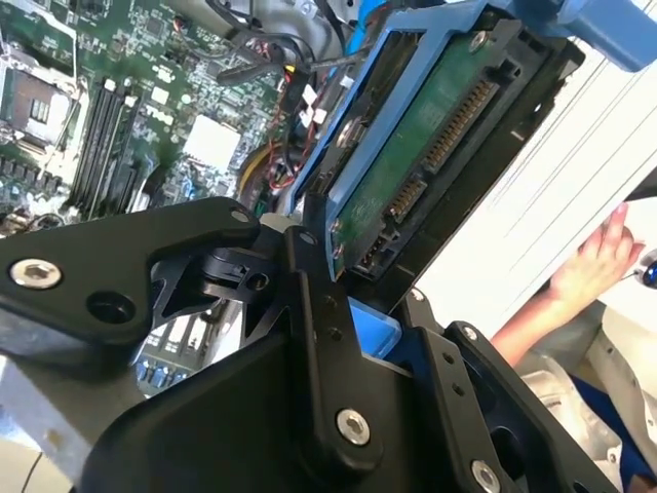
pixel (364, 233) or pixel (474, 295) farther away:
pixel (474, 295)
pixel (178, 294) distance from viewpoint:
103 millimetres
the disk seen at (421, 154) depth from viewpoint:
108 millimetres
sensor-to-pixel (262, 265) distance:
109 millimetres
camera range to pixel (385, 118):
136 millimetres
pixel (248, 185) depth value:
367 millimetres
